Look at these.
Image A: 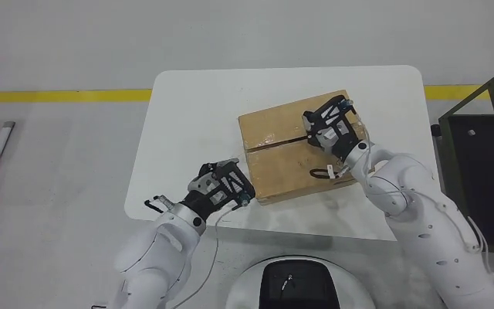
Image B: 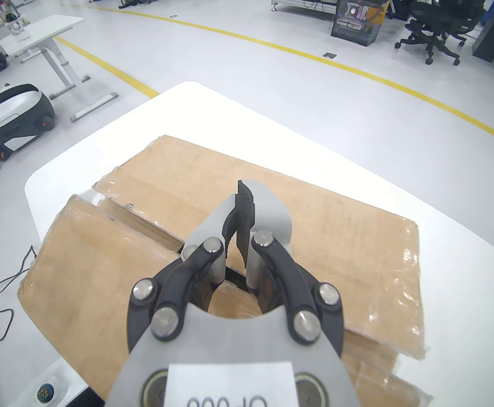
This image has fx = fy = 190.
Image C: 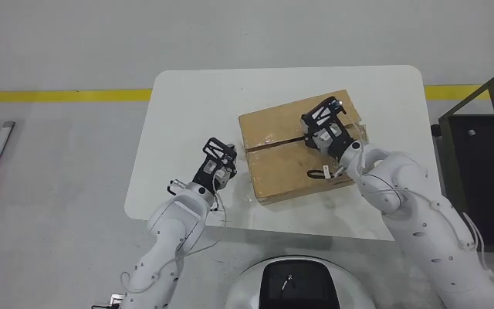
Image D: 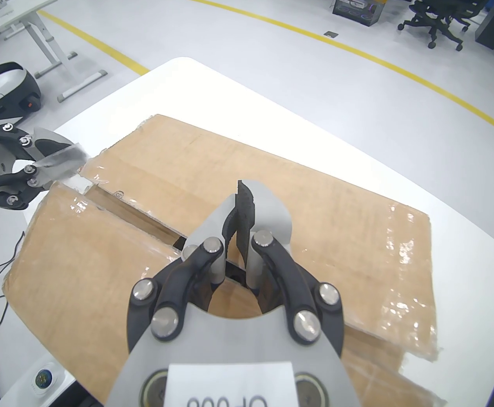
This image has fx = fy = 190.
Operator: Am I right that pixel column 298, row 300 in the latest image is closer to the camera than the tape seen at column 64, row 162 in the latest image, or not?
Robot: Yes.
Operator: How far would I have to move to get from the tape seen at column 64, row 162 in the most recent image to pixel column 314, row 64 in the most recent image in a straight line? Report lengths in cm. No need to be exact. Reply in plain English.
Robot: The tape seen at column 64, row 162 in the most recent image and pixel column 314, row 64 in the most recent image sit about 187 centimeters from each other.
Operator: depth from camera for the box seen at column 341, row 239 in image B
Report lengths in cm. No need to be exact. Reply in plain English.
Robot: The box seen at column 341, row 239 in image B lies at roughly 17 centimeters from the camera.
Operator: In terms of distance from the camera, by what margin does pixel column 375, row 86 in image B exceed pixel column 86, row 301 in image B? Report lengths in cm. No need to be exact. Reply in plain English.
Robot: The offset in depth of pixel column 375, row 86 in image B relative to pixel column 86, row 301 in image B is 139 centimeters.
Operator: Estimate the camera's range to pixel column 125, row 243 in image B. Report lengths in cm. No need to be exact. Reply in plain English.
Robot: Along the camera's viewing axis, pixel column 125, row 243 in image B is 17 centimeters out.
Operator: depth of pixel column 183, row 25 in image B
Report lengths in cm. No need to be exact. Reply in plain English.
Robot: Pixel column 183, row 25 in image B lies at roughly 245 centimeters from the camera.
